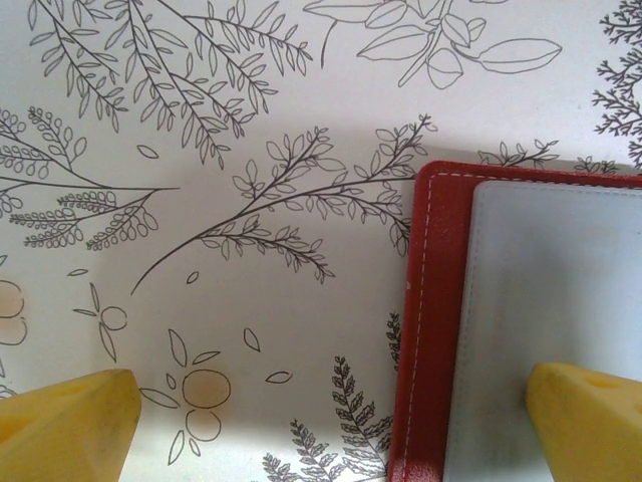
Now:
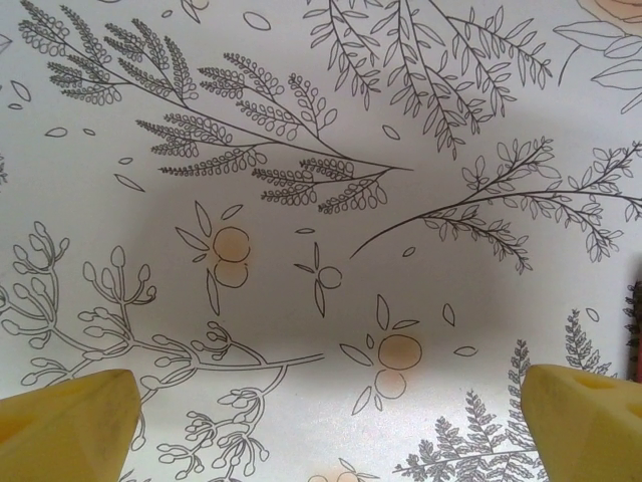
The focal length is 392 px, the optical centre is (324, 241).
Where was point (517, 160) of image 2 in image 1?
[292, 157]
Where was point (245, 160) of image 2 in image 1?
[0, 207]
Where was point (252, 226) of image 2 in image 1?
[21, 276]
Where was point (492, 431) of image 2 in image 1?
[327, 462]
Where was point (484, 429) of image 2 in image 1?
[318, 461]
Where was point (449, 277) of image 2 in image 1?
[243, 298]
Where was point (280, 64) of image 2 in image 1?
[16, 99]
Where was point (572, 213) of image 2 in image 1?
[367, 206]
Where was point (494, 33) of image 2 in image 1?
[238, 25]
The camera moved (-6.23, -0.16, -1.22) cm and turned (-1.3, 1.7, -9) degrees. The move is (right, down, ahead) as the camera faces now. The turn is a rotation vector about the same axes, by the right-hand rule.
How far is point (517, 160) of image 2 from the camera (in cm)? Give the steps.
Same point in image 1: (292, 157)
Lens distortion: small
Without the rotation = (292, 157) rotated by (1.3, -1.7, 9) degrees = (294, 143)
Shift in x = 294 - 517 = -223 px
Pixels from centre = 294 - 324 = -30 px
Depth = (focal length * move right - pixels from centre * move ahead) / shift = (392 * (-6.23) - (-30) * (-1.22)) / (-223) = (-2442.16 - 36.6) / (-223) = -2478.76 / (-223) = 11.1 cm
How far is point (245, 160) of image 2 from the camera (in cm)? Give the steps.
Same point in image 1: (0, 207)
Lens distortion: small
Without the rotation = (0, 207) rotated by (1.3, -1.7, 9) degrees = (-11, 144)
Shift in x = -11 - 245 = -256 px
Pixels from centre = -11 - 324 = -335 px
Depth = (focal length * move right - pixels from centre * move ahead) / shift = (392 * (-6.23) - (-335) * (-1.22)) / (-256) = (-2442.16 - 408.7) / (-256) = -2850.86 / (-256) = 11.1 cm
